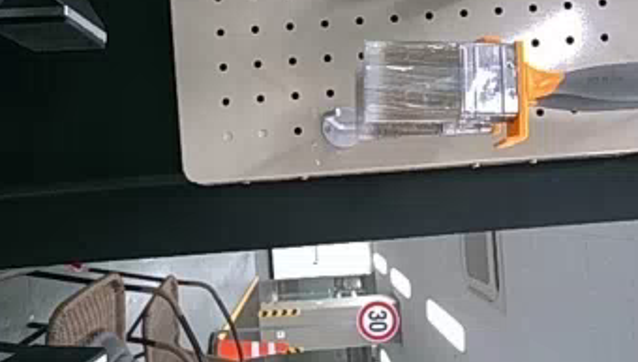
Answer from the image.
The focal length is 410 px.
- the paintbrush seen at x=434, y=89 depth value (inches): 9.9
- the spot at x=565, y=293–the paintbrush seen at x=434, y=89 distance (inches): 107.3
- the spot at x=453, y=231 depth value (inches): 14.8
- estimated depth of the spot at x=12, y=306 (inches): 58.5
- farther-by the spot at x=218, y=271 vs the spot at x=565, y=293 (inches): 87.6
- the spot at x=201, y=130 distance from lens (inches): 13.3
